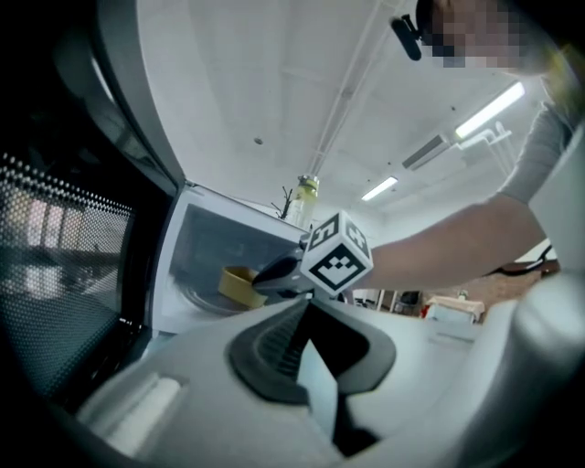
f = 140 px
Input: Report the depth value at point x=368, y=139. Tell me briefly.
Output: The distance from the camera to point x=368, y=139 is 2.40 meters.
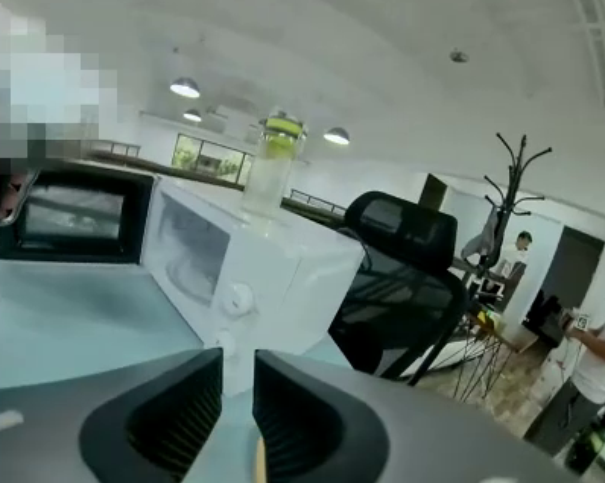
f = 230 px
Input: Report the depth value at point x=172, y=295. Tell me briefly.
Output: The distance from the camera to point x=172, y=295 is 0.43 meters.
